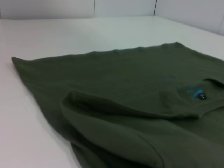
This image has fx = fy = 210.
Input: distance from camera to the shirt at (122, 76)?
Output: Along the camera's viewing axis, the shirt at (122, 76) is 45.7 cm out.
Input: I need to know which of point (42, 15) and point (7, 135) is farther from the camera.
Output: Ranking point (42, 15) and point (7, 135) by depth, the farther comes out as point (42, 15).
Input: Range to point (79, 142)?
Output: Point (79, 142) has a depth from the camera of 26.5 cm.
